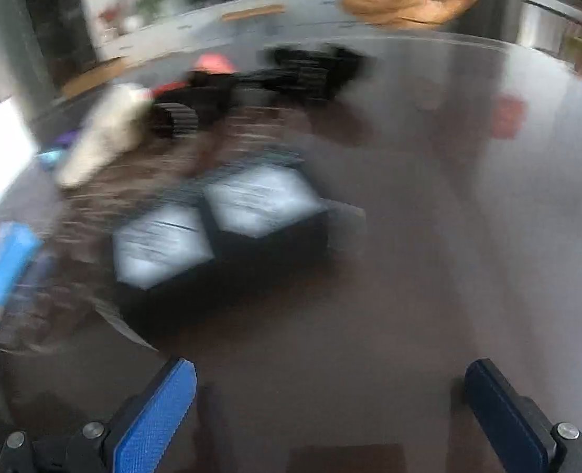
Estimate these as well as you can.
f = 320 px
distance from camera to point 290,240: 11.8 cm
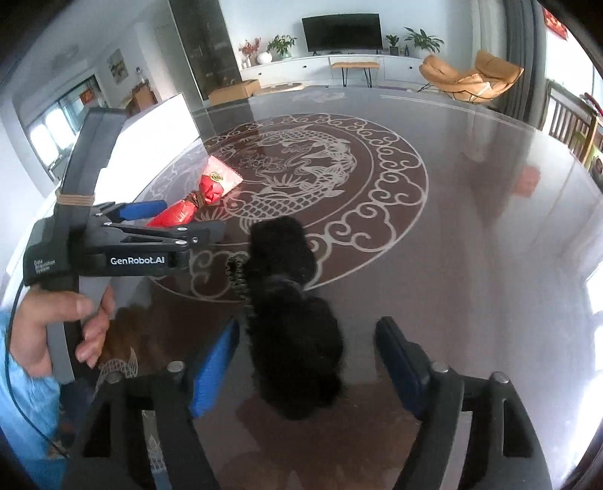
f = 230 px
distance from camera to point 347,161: 22.6 cm
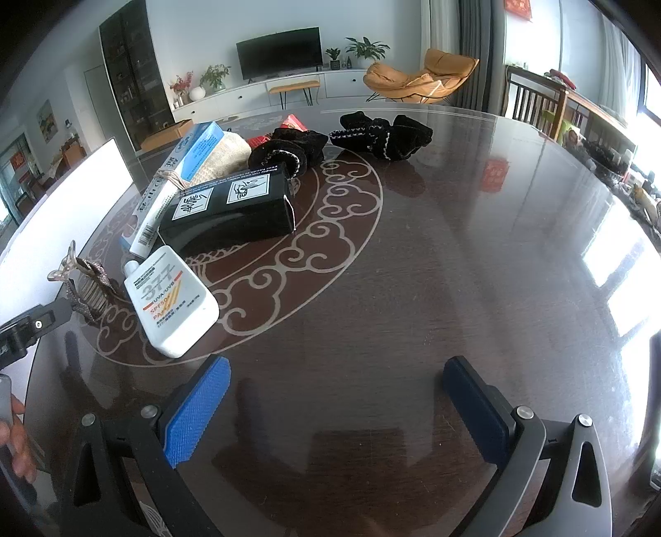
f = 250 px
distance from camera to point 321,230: 18.1 cm
